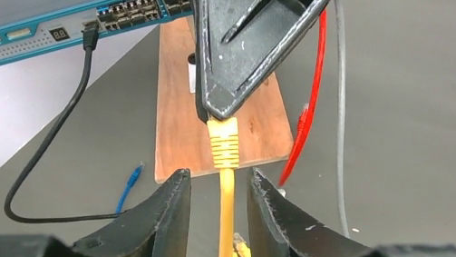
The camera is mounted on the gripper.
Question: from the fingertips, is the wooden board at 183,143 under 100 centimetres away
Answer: yes

